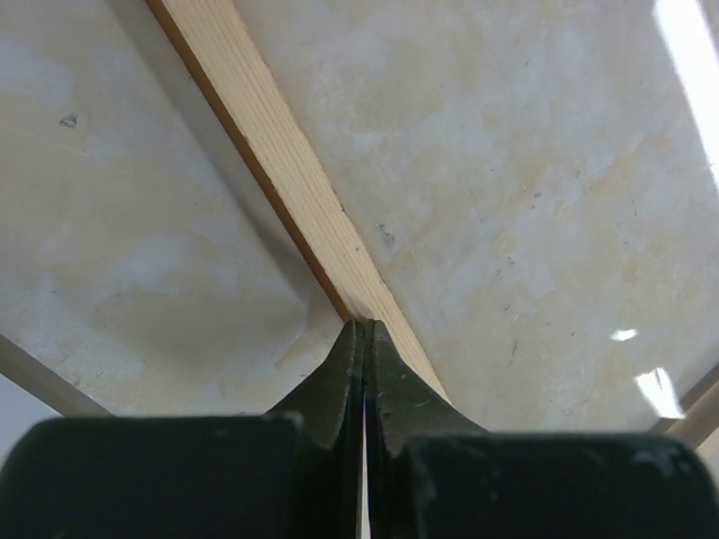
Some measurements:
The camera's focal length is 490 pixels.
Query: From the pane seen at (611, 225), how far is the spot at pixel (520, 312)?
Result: roughly 2.3 in
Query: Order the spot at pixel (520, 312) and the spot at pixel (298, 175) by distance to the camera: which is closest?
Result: The spot at pixel (298, 175), by the look of it.
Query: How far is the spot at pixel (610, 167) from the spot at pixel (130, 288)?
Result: 7.5 in or so.
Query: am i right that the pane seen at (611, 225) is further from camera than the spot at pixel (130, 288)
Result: Yes
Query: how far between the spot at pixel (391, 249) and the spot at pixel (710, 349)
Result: Straight line: 8.4 in.
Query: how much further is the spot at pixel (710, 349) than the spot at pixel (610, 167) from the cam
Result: By about 2.4 in.
